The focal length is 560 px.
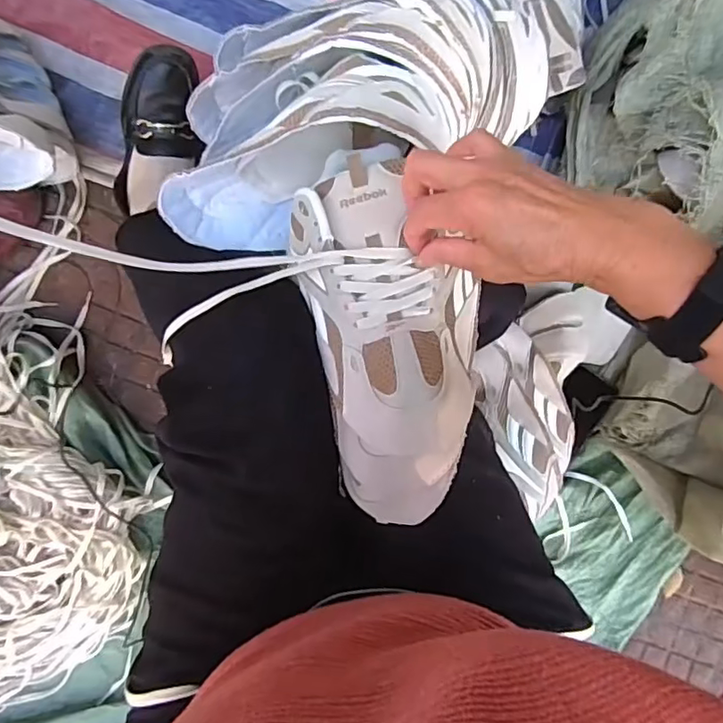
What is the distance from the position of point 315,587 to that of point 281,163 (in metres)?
0.348

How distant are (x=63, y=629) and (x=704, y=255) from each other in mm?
834

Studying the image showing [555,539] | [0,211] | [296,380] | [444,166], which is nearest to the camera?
[444,166]

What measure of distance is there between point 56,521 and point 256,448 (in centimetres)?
46.7

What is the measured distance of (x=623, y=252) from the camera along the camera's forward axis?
29.8 centimetres

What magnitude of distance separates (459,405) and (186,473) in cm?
20.0

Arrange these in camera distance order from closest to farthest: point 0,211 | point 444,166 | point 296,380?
point 444,166 < point 296,380 < point 0,211

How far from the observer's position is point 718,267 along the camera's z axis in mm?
288

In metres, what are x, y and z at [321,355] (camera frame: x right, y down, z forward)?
(-0.030, -0.005, 0.423)

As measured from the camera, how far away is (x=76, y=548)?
28.73 inches

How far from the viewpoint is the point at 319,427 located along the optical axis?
427 mm

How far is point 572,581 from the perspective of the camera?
2.713 feet

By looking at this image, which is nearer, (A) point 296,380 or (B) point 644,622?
(A) point 296,380

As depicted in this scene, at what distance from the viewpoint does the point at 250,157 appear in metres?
0.466

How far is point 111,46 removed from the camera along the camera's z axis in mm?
765

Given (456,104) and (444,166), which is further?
(456,104)

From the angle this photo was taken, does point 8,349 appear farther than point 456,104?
Yes

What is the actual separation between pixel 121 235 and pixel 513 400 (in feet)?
1.560

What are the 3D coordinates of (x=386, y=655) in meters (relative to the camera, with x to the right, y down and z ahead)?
(0.013, 0.152, 0.294)

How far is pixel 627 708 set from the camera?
224mm

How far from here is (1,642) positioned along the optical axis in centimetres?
72.3

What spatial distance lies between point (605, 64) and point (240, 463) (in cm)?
68.0

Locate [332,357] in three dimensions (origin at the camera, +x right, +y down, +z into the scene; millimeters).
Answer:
(-21, -4, 415)
